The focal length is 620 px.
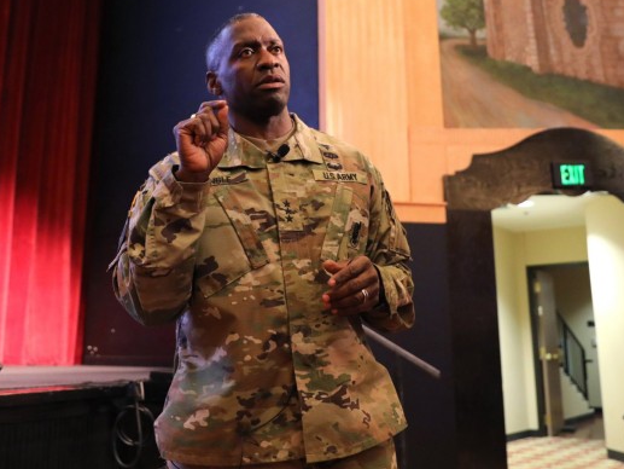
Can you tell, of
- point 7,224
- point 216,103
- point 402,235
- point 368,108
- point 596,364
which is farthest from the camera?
point 596,364

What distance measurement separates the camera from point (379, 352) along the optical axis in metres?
4.23

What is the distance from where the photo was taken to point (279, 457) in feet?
2.91

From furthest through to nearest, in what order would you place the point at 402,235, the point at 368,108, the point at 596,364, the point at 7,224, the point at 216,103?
1. the point at 596,364
2. the point at 368,108
3. the point at 7,224
4. the point at 402,235
5. the point at 216,103

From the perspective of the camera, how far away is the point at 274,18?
475cm

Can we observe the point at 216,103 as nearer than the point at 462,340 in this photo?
Yes

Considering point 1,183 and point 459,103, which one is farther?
point 459,103

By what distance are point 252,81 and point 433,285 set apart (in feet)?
11.9

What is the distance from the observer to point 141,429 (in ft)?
8.16

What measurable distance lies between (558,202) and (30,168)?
484cm

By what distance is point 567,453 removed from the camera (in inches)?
231

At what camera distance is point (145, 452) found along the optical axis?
2610 mm

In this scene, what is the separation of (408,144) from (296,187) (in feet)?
12.6

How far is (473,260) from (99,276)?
8.89 ft

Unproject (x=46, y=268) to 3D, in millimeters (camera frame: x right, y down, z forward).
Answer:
(-1748, 226, 4103)

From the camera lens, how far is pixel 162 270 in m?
0.89

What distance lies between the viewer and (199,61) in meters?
4.52

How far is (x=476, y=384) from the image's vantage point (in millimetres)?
4444

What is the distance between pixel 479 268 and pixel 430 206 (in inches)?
23.5

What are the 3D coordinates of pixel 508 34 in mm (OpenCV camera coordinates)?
(1758, -1785, 5508)

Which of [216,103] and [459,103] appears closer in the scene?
[216,103]

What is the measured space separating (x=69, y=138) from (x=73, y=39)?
718mm

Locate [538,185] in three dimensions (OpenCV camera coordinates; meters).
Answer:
(1.76, -0.38, 4.80)
